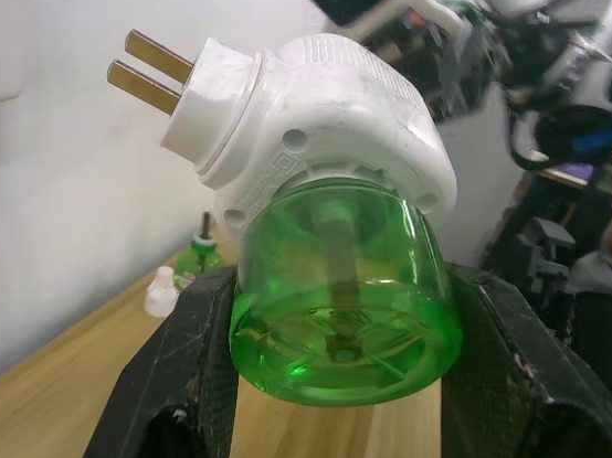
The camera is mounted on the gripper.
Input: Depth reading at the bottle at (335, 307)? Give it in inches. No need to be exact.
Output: 3 inches or so.
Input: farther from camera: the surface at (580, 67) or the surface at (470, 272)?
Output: It would be the surface at (580, 67).
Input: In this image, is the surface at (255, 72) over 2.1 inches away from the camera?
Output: Yes
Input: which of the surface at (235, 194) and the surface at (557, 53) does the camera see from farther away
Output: The surface at (557, 53) lies farther out.
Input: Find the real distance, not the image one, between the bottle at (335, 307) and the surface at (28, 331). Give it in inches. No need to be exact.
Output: roughly 13 inches
